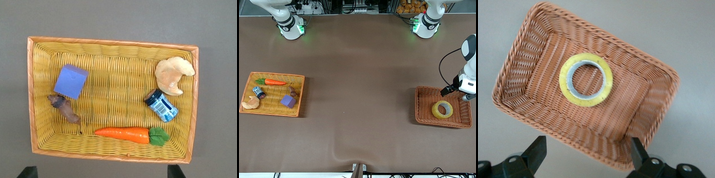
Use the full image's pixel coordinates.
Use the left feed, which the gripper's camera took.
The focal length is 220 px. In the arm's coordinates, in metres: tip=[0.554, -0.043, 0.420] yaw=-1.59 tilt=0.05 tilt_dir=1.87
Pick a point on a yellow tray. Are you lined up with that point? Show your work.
Yellow tray: at (117, 98)
Going straight down, the gripper lands at: (120, 89)
Gap right in the picture ≈ -0.009 m
Gap up in the picture ≈ -0.021 m
Picture right, in the arm's axes = (cos(yaw), sin(yaw)) = (cos(-1.59), sin(-1.59)) = (-0.019, -1.000)
Picture up, in the arm's axes = (-sin(yaw), cos(yaw)) = (1.000, -0.019)
Move = gap right × picture right + gap up × picture up = -0.009 × (-0.019, -1.000) + (-0.021) × (1.000, -0.019) = (-0.021, 0.009) m
Target = tip + move = (0.554, -0.043) + (-0.021, 0.009) = (0.533, -0.034) m
Length of the move = √((-0.021)² + 0.009²) = 0.023 m
Lined up (within 0.02 m)? 0.023 ≥ 0.02, so no
